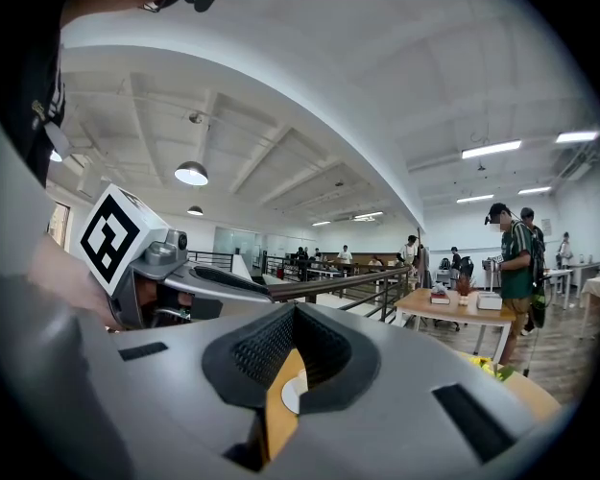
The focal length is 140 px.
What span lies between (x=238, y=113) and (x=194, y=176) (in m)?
1.65

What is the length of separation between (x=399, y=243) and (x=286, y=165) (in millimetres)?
5219

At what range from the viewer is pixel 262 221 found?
622.2 cm

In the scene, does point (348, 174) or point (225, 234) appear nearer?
point (348, 174)

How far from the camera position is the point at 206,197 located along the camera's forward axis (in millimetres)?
5120

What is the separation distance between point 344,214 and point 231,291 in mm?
6329

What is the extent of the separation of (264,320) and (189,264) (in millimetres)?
129

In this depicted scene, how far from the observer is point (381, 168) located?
1.65m

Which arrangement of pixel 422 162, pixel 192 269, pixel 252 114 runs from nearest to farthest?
pixel 192 269 → pixel 252 114 → pixel 422 162

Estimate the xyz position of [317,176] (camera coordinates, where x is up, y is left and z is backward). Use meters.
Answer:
(1.905, -0.517, -4.103)

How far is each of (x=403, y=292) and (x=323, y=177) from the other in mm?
3641

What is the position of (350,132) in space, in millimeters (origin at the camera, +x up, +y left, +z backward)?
(1101, -523, -1233)

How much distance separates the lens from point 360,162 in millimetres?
1395

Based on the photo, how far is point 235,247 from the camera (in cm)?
556.4

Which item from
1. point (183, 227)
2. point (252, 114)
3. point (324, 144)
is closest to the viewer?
point (324, 144)

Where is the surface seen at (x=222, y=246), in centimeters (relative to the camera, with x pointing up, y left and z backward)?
(-26.0, 305.4, -532.9)

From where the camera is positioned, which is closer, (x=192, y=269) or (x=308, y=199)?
(x=192, y=269)

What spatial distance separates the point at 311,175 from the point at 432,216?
4758 millimetres

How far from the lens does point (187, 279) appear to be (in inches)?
4.36

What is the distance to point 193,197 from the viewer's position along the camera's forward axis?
4.86 m

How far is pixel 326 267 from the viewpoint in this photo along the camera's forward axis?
4555mm

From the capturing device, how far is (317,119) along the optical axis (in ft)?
2.99

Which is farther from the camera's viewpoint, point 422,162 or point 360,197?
point 360,197
